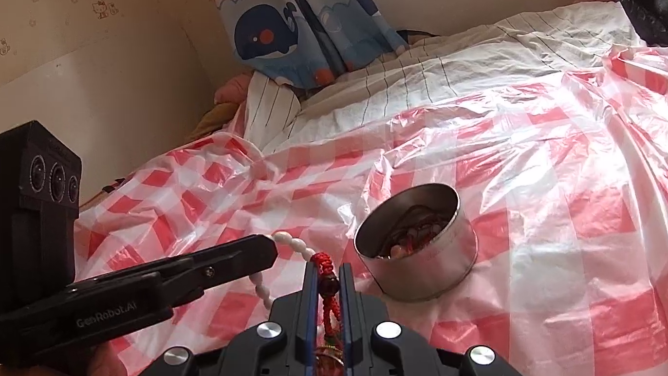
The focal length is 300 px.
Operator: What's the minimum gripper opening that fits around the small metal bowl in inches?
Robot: 3.4
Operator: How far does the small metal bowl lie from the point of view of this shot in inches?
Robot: 8.1
